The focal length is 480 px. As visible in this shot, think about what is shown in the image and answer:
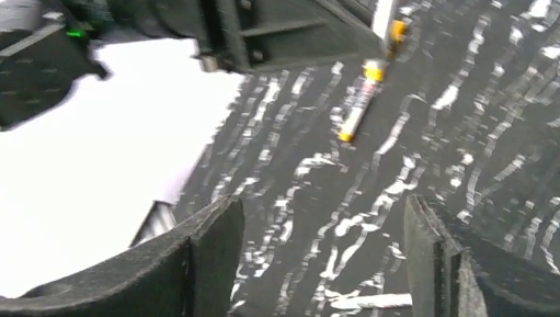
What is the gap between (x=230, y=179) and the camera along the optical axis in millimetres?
675

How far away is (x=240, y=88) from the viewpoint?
0.744 meters

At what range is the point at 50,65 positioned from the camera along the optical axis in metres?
0.301

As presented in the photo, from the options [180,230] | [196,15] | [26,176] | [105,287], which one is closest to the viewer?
[105,287]

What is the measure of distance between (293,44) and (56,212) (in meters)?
0.618

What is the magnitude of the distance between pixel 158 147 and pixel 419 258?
0.701 m

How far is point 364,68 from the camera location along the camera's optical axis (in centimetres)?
52.7

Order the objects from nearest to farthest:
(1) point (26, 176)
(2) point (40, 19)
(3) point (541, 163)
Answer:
(2) point (40, 19), (3) point (541, 163), (1) point (26, 176)

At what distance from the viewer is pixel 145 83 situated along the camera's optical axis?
0.731 meters

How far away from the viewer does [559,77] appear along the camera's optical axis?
34.0 cm

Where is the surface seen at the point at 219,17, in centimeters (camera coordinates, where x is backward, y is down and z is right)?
(-27.8, -8.1, -3.3)

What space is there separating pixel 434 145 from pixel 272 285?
0.238 metres

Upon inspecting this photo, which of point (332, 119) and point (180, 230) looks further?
point (332, 119)

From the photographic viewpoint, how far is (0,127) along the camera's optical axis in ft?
1.001

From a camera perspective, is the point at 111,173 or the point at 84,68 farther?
the point at 111,173

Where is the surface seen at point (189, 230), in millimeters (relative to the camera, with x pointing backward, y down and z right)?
(-112, 16, -20)

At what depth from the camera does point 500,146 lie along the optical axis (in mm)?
362

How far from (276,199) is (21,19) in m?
0.337

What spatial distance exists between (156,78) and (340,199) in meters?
0.381

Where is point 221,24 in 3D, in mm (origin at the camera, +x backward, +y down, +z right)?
(-278, -77, -32)

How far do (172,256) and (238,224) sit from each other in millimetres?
48

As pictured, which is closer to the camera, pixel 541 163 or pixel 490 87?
pixel 541 163

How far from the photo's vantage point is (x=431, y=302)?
4.09 inches
